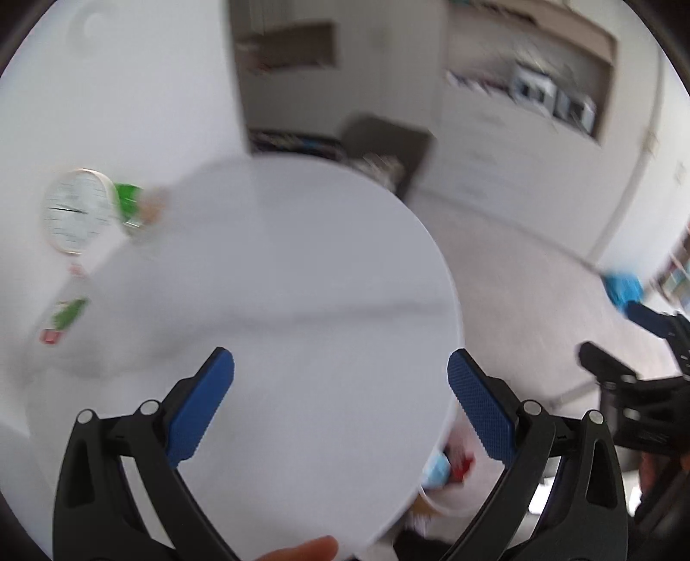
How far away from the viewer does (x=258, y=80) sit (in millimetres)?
1949

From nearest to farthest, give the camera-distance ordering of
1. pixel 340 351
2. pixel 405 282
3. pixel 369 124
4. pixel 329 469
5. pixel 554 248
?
pixel 329 469, pixel 340 351, pixel 405 282, pixel 369 124, pixel 554 248

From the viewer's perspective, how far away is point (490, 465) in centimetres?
49.9

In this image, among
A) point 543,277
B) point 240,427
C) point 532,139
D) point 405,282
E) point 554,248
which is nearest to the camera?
point 240,427

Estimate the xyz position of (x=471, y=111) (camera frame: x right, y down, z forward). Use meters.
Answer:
(0.881, -1.139, 1.352)

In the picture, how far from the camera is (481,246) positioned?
1.643 m

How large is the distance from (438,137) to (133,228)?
190.7 centimetres

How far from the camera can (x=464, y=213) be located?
187.9 cm

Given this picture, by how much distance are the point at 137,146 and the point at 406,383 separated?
0.999m

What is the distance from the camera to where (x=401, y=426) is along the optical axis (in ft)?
1.054

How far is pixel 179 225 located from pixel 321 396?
616 millimetres

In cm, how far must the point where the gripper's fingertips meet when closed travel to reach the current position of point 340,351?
28.1

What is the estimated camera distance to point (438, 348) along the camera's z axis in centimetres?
39.6

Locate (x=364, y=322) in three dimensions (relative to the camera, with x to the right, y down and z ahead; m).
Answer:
(0.040, 0.067, 0.435)

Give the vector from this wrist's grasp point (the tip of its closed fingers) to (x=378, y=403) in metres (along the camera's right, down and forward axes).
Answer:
(0.054, 0.138, 0.215)

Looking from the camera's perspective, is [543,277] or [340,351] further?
[543,277]

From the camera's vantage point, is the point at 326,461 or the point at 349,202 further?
the point at 349,202

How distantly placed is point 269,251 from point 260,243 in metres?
0.037

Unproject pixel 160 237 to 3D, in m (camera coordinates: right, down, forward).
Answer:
(-0.511, -0.125, 0.624)

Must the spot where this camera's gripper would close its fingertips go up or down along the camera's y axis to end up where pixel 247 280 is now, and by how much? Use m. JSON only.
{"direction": "up", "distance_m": 0.036}

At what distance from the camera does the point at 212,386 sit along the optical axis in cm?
9.3

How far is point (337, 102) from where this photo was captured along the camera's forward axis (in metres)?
1.822

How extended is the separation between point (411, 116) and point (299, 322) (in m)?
1.834

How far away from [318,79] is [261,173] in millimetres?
1591

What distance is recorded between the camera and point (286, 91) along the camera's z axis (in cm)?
194.2

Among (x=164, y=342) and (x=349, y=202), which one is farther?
(x=349, y=202)

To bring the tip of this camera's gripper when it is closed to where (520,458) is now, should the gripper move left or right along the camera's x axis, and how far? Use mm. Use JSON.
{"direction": "right", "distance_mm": 48}
